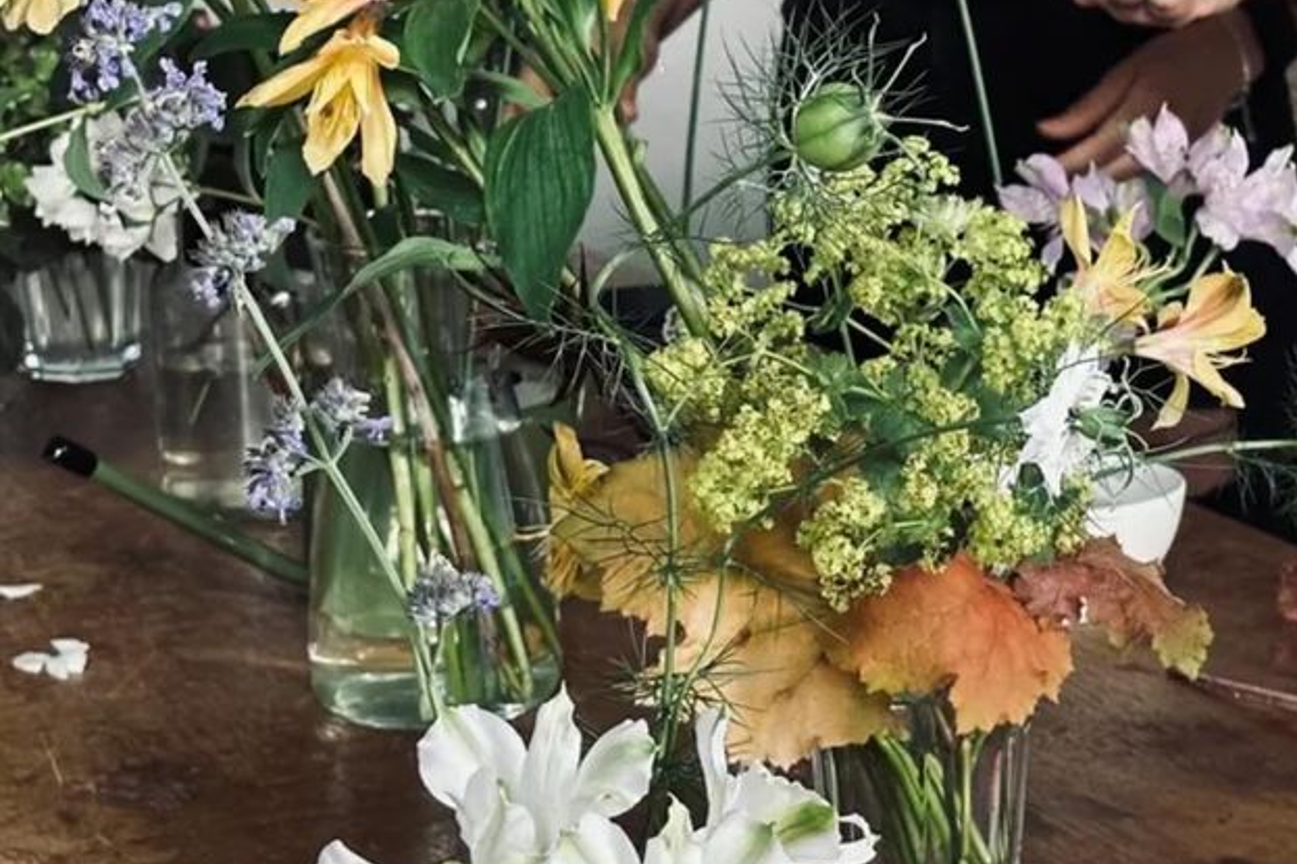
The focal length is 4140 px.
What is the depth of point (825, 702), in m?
1.514
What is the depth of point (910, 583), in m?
1.494
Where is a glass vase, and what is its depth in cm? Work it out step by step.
Position in the image: (413, 529)
Edges: (404, 725), (459, 400)
Span in pixels = √((459 − 404)² + (725 − 400)²) = 330 px
True span ≈ 14.2 cm
Distance from the camera = focal length × true span ÷ span in pixels = 4140 × 14.2 ÷ 330 = 178.1 cm
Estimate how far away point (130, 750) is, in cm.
181.0
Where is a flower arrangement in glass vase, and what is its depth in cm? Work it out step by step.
Position in the image: (929, 465)
Edges: (779, 765), (1166, 115)
Span in pixels = √((1166 − 779)² + (765 − 115)²) = 756 px
True span ≈ 27.6 cm
Distance from the camera = focal length × true span ÷ span in pixels = 4140 × 27.6 ÷ 756 = 151.1 cm
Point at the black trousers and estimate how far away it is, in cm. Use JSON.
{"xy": [1021, 80], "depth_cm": 262.4}
